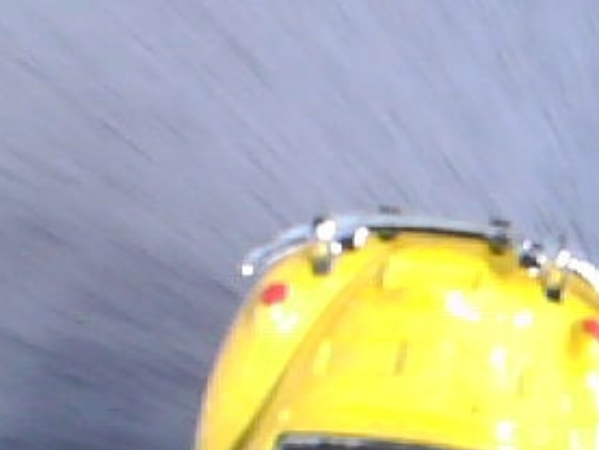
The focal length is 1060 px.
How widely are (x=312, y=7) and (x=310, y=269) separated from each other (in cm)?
17.4

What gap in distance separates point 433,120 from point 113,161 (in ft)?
0.27

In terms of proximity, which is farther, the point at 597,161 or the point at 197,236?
the point at 197,236

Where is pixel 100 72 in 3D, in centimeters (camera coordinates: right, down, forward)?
(-5.0, -3.9, 28.5)

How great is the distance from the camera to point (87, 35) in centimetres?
28.8

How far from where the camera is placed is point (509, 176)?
25.0 cm

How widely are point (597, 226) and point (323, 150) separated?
7.0 centimetres

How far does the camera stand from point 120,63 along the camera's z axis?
0.933ft

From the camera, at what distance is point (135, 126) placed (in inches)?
11.05

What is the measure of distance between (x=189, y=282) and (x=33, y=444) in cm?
5.8

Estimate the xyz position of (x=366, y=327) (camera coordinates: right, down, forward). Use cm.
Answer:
(0.6, 1.0, 9.9)

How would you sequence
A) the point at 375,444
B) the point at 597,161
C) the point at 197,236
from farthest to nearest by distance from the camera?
the point at 197,236 > the point at 597,161 > the point at 375,444

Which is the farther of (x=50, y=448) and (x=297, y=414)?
(x=50, y=448)

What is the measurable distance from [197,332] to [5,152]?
0.07 metres

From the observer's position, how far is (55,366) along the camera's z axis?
0.916 feet

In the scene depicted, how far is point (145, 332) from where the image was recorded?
273mm

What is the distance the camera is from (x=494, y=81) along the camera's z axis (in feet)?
0.83

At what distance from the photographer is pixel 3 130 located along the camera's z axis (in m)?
0.29

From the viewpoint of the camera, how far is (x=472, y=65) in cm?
25.6

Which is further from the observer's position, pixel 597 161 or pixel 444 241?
pixel 597 161

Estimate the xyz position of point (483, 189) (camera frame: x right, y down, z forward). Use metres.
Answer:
(0.044, -0.009, 0.251)

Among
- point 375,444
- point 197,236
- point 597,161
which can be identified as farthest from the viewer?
point 197,236

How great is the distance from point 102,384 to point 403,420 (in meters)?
0.19
